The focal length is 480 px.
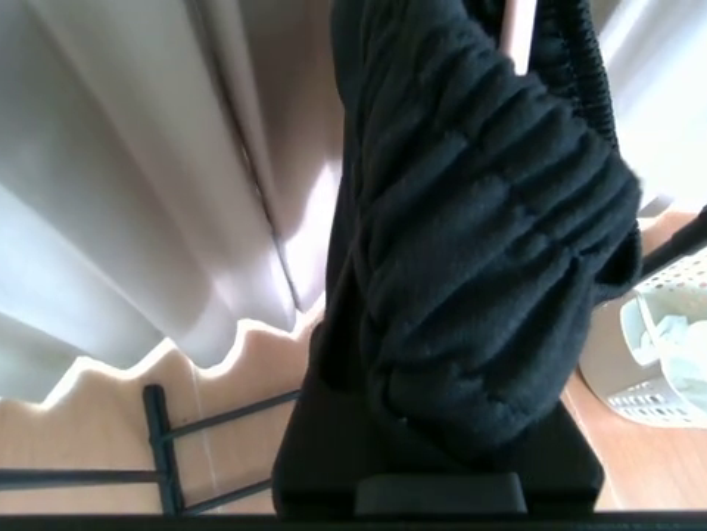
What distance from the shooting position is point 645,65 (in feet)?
2.20

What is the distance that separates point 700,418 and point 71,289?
108.4cm

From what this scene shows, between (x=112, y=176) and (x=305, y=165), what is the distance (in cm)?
24.5

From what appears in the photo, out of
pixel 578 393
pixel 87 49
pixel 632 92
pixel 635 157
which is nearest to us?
pixel 87 49

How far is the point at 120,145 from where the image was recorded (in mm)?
522

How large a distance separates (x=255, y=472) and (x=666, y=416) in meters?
0.86

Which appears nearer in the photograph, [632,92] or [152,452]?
[632,92]

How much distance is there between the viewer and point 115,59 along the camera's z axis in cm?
43.0

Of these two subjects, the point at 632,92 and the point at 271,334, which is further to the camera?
the point at 271,334

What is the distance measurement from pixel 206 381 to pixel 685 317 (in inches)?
46.39

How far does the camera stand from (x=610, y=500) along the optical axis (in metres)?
1.05

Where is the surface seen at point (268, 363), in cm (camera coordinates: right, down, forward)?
(-20.7, 23.9, 118.9)

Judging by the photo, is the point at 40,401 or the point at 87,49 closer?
the point at 87,49

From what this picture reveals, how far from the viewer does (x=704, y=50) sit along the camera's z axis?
0.67 m

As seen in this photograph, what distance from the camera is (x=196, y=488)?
106.4 cm

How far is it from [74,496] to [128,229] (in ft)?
2.47

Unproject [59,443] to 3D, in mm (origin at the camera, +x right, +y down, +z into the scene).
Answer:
(-663, 401, 1108)

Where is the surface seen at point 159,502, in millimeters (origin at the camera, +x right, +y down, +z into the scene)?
(-418, 510, 1052)

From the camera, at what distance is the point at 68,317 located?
2.655 ft

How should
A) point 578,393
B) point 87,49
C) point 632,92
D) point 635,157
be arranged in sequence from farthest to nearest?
point 578,393
point 635,157
point 632,92
point 87,49

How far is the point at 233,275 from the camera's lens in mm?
892

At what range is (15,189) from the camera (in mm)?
516

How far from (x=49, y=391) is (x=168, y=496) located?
1.172 feet
